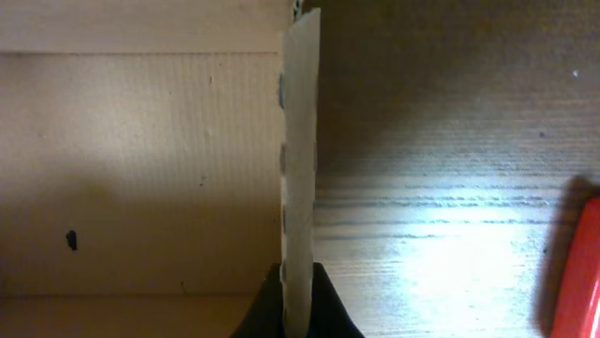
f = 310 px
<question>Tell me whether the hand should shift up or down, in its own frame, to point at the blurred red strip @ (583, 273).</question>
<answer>For pointing at the blurred red strip @ (583, 273), the required vertical shift in gripper coordinates is down.</answer>
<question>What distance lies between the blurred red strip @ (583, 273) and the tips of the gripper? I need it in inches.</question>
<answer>The blurred red strip @ (583, 273) sits 6.6 inches from the gripper's fingertips.</answer>
